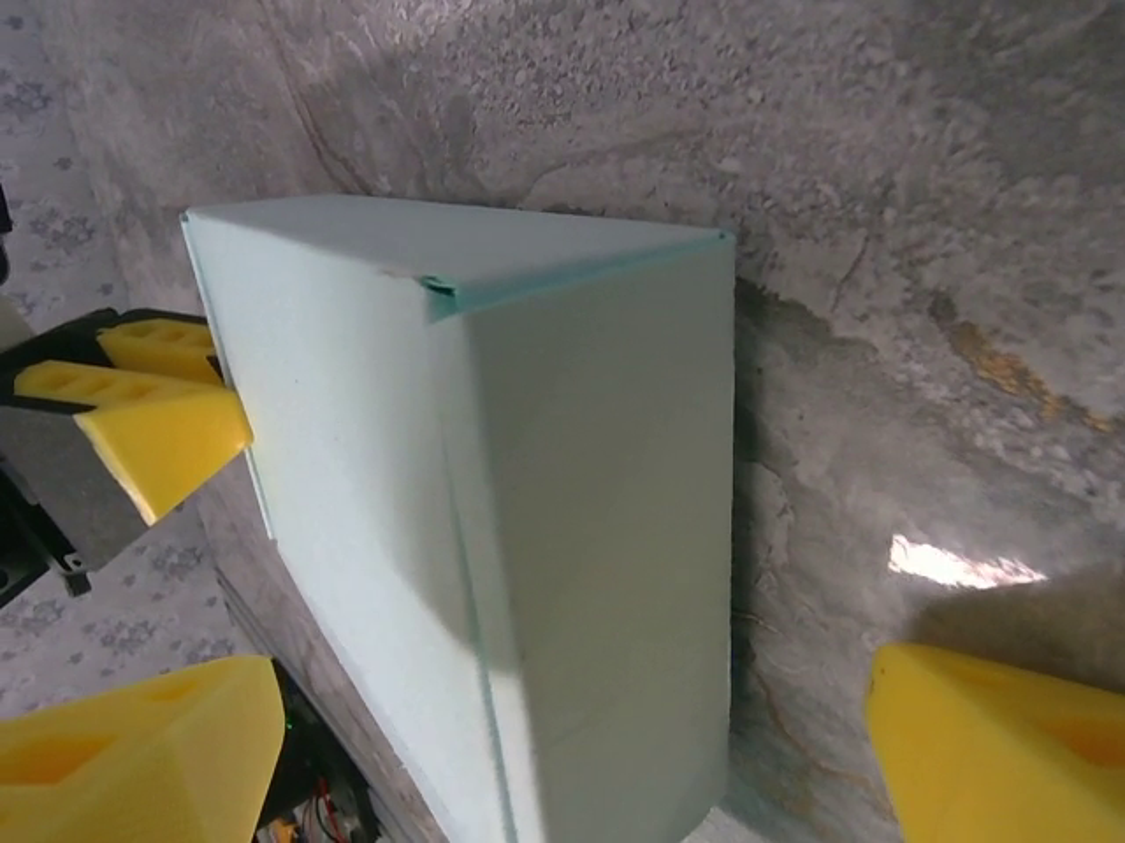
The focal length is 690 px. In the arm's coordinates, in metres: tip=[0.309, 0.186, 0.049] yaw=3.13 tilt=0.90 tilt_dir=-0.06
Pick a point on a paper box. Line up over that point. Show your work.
Paper box: at (486, 394)
Spot straight below the gripper: (572, 681)
Error right in the picture ≈ -0.001 m
Error up in the picture ≈ 0.044 m
Picture right, in the arm's axes = (cos(yaw), sin(yaw)) = (cos(3.13), sin(3.13)) = (-1.000, 0.012)
Picture up, in the arm's axes = (-sin(yaw), cos(yaw)) = (-0.012, -1.000)
Move = error right × picture right + error up × picture up = -0.001 × (-1.000, 0.012) + 0.044 × (-0.012, -1.000) = (0.000, -0.044) m
Goal = tip + move = (0.309, 0.186) + (0.000, -0.044) = (0.309, 0.142) m
Length of the move = √(0.000² + (-0.044)²) = 0.044 m
Lined up before moving (within 0.02 m)? 0.044 ≥ 0.02, so no
